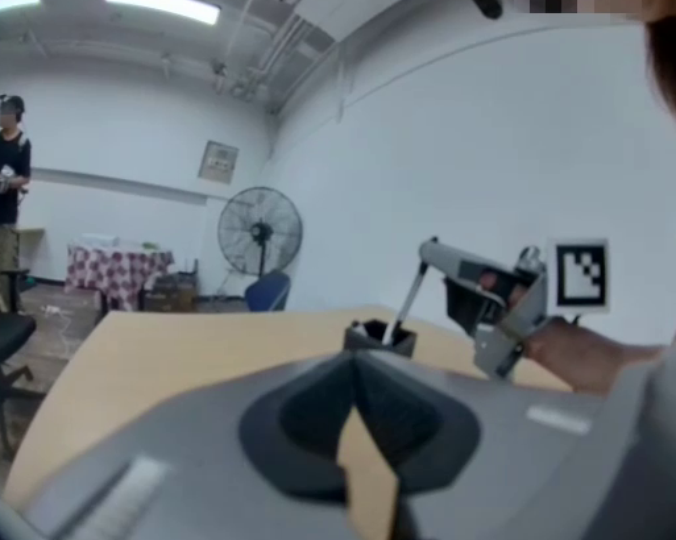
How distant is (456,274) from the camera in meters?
0.180

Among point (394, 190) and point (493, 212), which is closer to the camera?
point (493, 212)

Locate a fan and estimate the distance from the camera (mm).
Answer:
[260,231], 1601 mm

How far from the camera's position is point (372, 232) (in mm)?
1028

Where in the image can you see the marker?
(409, 299)

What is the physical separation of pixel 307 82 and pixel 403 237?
95.60 inches

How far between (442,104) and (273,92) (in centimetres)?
262.1

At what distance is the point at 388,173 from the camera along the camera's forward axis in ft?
3.132

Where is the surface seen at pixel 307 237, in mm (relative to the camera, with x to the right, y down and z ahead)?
(-240, -252, 1539)

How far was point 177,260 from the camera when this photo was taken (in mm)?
2269

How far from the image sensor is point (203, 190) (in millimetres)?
2269

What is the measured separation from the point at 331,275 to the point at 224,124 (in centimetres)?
274.2

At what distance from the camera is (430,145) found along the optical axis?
2.503 feet

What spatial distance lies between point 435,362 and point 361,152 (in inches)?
47.17

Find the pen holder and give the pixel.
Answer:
(376, 337)

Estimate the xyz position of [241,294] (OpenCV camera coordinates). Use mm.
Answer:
(-1452, 380, 2870)

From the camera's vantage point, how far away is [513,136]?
1.587 feet

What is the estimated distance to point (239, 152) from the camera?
94.98 inches

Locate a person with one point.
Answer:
[0,200]

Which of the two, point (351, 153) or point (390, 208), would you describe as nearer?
point (390, 208)

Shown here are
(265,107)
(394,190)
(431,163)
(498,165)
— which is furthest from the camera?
(265,107)
